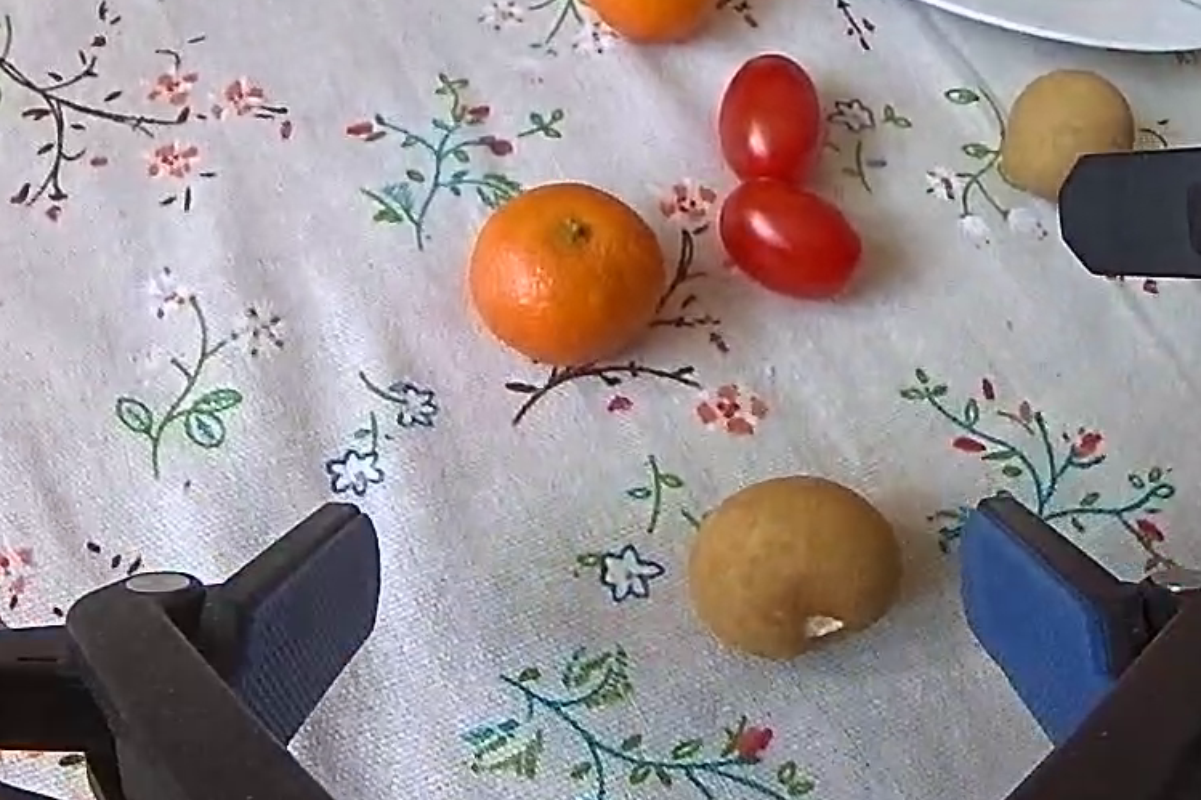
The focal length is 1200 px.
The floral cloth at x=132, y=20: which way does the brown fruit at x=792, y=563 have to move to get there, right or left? left
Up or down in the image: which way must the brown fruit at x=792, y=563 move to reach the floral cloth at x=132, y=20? up
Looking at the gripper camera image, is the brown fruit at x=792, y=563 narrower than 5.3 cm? yep
